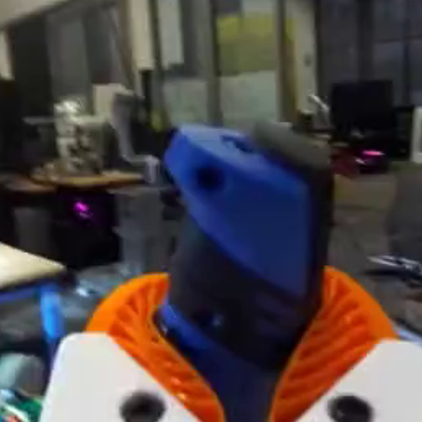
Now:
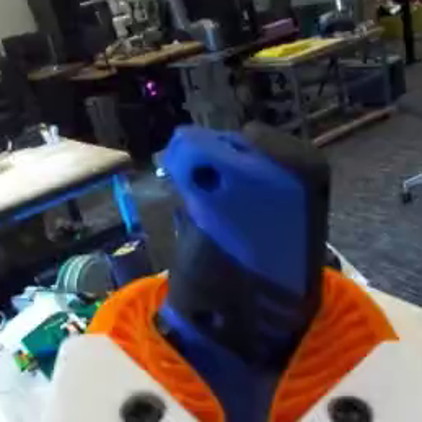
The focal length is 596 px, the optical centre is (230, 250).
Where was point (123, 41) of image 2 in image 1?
[63, 161]
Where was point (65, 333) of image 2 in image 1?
out of view
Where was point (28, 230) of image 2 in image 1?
out of view
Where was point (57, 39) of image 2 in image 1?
out of view
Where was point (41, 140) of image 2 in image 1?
out of view
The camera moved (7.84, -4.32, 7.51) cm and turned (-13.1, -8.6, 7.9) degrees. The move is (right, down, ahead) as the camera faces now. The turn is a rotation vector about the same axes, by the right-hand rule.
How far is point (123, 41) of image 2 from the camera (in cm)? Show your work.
In image 1: (63, 161)
Lens distortion: small
Corrected for the turn = (63, 161) rotated by (13.1, 8.6, -7.9) degrees = (129, 39)
Disparity in x = 129 - 123 = 6 px, too small to triangulate
Depth by eye ≈ 560.9 cm
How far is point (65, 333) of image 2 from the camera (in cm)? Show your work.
In image 1: out of view, so can't triangulate
Depth by eye ≈ 91.4 cm
